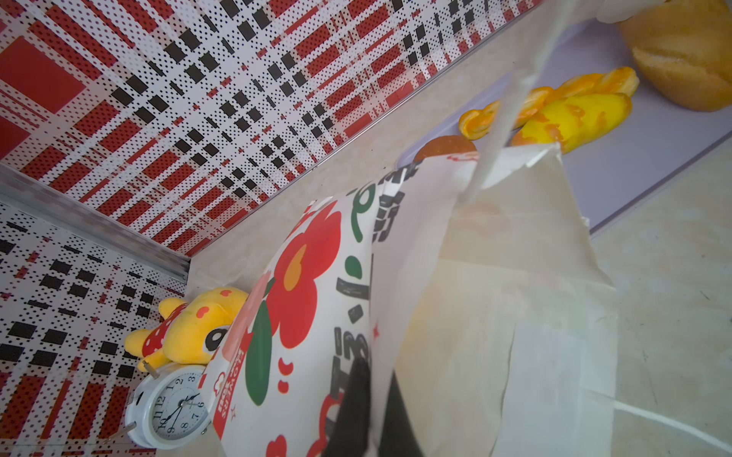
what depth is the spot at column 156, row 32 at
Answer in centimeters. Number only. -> 38.4
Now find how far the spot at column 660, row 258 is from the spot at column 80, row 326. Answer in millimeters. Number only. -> 751
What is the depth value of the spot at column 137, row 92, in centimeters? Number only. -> 41.7
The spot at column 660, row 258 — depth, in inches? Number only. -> 8.8
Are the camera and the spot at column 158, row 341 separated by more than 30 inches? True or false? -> false
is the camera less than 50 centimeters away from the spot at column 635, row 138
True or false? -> true
